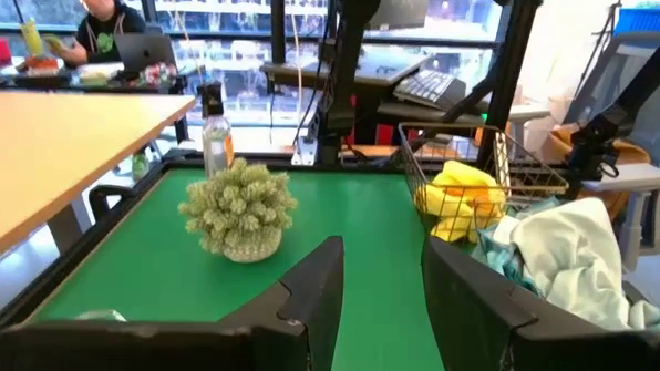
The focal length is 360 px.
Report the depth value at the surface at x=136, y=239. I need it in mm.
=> 583mm.
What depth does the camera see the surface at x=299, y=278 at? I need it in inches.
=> 2.9in.
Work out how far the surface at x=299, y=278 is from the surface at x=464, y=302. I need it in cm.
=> 3.4cm.
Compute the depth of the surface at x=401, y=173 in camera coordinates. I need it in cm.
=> 82.1cm.
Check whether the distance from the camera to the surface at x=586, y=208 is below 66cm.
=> Yes.
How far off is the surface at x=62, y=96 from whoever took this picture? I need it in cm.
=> 127.2cm.
